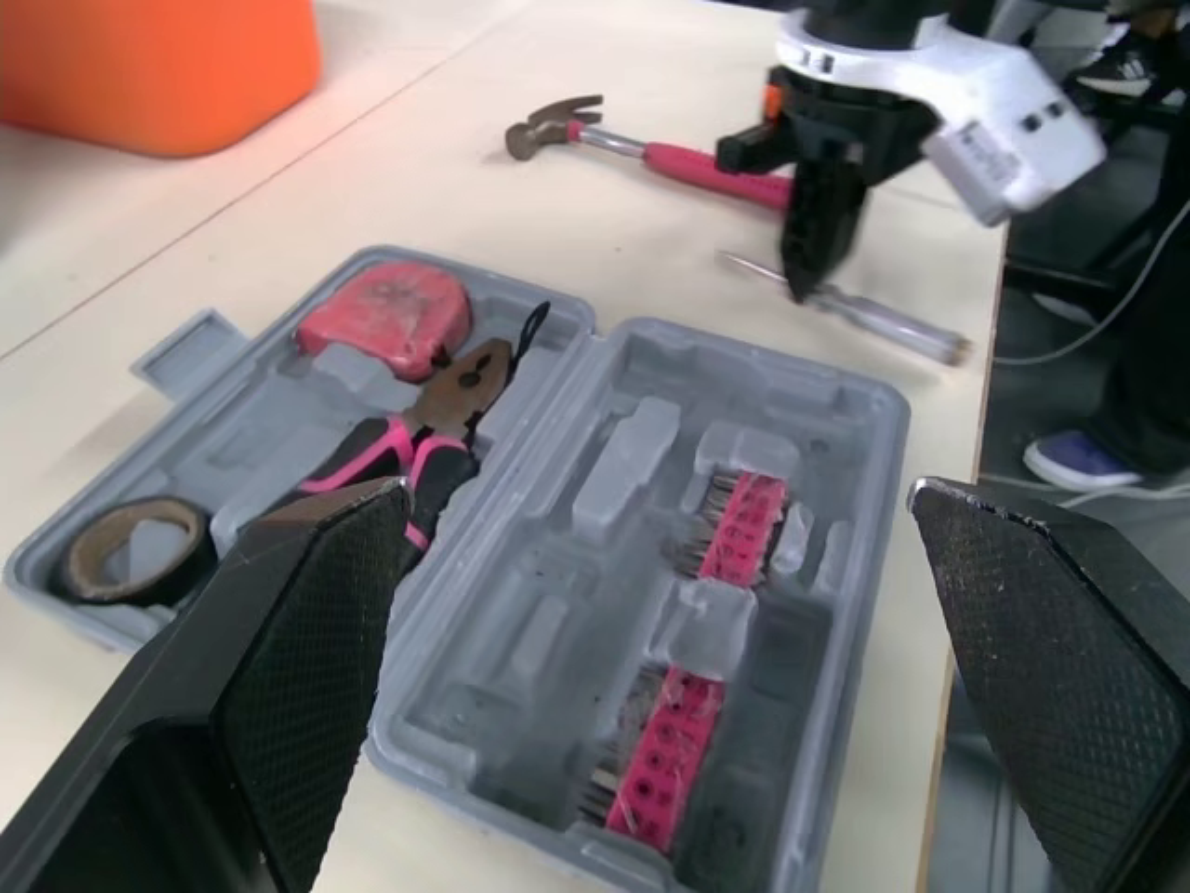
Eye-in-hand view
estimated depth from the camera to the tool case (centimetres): 23.3
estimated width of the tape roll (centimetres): 4.4
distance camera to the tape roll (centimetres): 22.8
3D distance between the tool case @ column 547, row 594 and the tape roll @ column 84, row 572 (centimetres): 14.5
